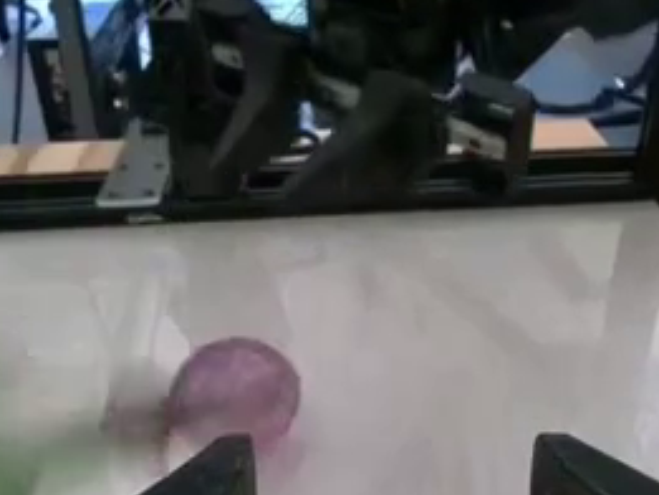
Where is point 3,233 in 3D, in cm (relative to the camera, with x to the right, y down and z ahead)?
(-25.6, -1.0, 64.3)

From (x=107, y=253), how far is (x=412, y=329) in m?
0.24

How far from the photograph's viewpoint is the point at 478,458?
412 mm

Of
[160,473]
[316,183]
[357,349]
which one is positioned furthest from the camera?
[357,349]

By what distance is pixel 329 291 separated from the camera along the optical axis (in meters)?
0.56

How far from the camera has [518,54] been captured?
0.39 m

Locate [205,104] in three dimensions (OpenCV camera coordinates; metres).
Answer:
(-0.088, -0.100, 0.594)

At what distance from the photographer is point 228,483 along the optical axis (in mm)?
86

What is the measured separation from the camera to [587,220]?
0.63 metres

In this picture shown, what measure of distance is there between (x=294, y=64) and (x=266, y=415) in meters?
0.17

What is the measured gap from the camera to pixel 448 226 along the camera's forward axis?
633mm

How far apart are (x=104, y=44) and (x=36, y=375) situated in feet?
5.19

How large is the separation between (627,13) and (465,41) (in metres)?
0.07

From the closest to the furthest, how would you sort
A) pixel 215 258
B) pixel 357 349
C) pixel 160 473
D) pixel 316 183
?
1. pixel 316 183
2. pixel 160 473
3. pixel 357 349
4. pixel 215 258

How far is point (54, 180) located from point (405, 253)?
0.30 m

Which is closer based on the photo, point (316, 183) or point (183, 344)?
point (316, 183)

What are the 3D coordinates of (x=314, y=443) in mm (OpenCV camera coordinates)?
(-8, 104, 424)

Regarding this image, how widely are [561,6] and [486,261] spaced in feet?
0.78

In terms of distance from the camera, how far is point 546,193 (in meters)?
0.66

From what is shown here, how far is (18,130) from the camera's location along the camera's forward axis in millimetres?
3104

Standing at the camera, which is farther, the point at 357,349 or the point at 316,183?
the point at 357,349

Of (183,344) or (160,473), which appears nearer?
(160,473)

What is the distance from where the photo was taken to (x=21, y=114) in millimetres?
3245
